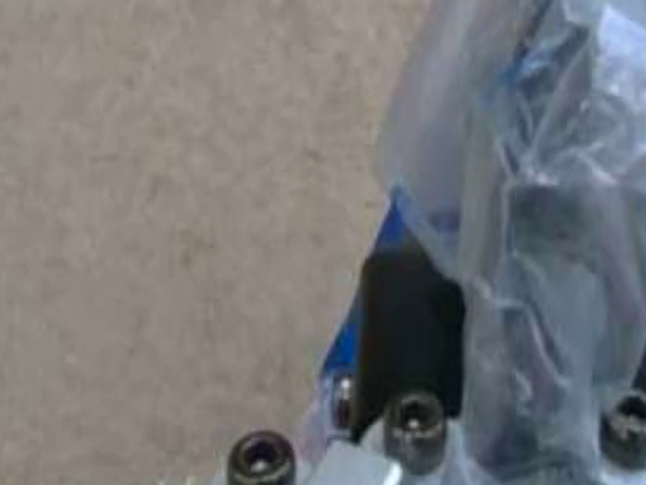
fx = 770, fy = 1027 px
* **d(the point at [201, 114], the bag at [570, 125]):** 381 millimeters
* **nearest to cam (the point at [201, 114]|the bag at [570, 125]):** the bag at [570, 125]
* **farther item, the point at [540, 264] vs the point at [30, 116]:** the point at [30, 116]
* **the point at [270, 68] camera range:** 474 millimeters
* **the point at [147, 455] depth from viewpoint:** 402 millimeters
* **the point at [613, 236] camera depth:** 93 millimeters
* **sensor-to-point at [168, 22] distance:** 472 millimeters
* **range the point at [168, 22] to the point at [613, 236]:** 411 millimeters
